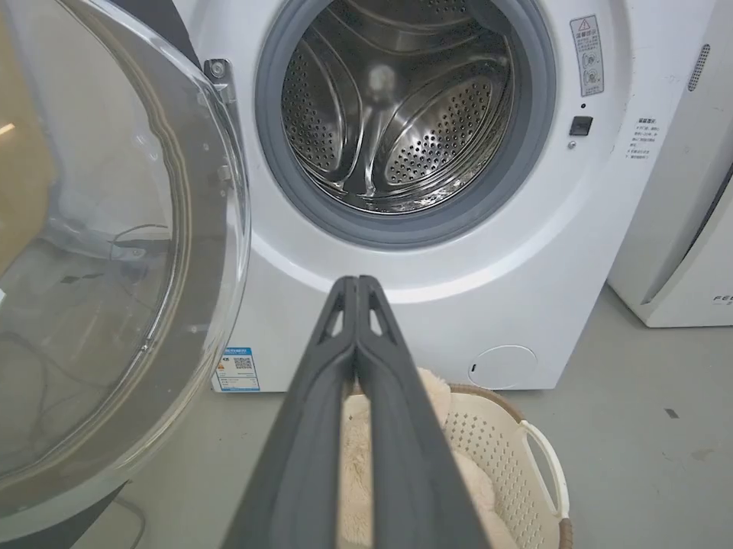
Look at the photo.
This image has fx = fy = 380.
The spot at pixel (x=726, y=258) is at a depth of 703 mm.
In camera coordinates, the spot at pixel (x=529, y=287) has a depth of 534 mm.
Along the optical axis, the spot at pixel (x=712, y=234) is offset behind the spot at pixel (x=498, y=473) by 183 mm.
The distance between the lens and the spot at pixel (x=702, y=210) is 684 mm.
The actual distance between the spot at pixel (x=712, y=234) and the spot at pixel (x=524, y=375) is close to 453 mm.
